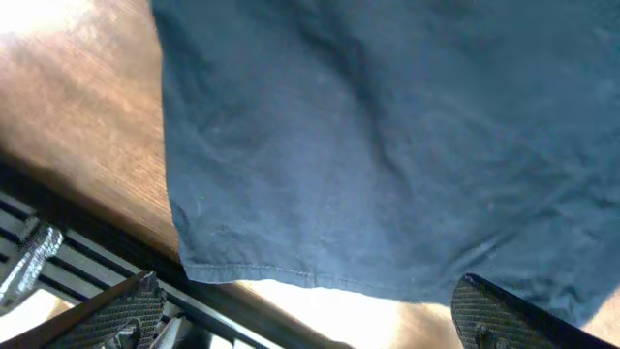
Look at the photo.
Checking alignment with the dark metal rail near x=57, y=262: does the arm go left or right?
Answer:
Left
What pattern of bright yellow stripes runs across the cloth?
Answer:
The cloth has no yellow stripes; it is plain dark blue.
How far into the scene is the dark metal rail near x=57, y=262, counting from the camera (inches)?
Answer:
About 8 inches
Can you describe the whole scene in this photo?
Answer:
A dark blue cloth is spread over a light brown wooden surface, covering most of the view. A dark rail-like edge runs diagonally across the lower left, with a shiny metal part beside it. Two dark gripper fingertips show at the bottom of the photo.
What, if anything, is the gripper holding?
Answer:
Nothing
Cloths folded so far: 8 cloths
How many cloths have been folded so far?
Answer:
8 cloths
